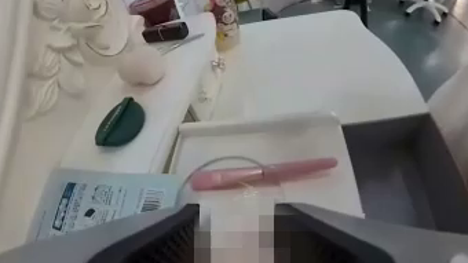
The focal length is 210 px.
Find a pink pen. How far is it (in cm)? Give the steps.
Pixel: (259, 171)
Opposite edges: (190, 180), (332, 168)
Apparent size = sqrt((332 - 190)^2 + (180 - 168)^2) = 143 px
Real size ≈ 10.5 cm
Distance = focal length * real size / apparent size = 210 * 10.5 / 143 = 15.4 cm
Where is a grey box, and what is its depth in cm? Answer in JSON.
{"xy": [419, 171], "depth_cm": 16.2}
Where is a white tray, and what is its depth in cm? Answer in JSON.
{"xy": [208, 146], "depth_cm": 17.3}
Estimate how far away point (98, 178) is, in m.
0.15
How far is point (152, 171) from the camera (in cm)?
15.0
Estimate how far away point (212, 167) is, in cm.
15.9
